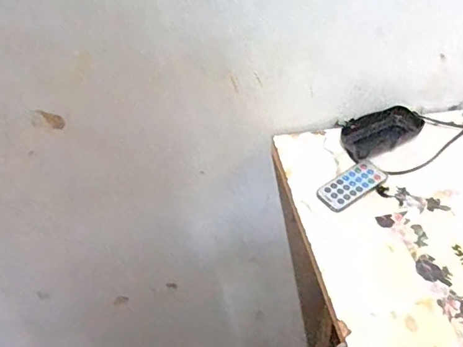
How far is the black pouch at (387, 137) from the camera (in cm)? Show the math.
Opposite edges: (341, 145), (419, 116)
Actual span across the view ≈ 11.0 cm
Apparent span = √((419 − 341)² + (145 − 116)²) = 83 px
Focal length ≈ 470 px
Distance = focal length × actual span / apparent span = 470 × 11.0 / 83 = 62.3 cm
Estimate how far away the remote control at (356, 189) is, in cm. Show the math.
Opposite edges: (323, 203), (377, 167)
Actual span across the view ≈ 7.8 cm
Apparent span = √((377 − 323)² + (203 − 167)²) = 65 px
Distance = focal length × actual span / apparent span = 470 × 7.8 / 65 = 56.4 cm
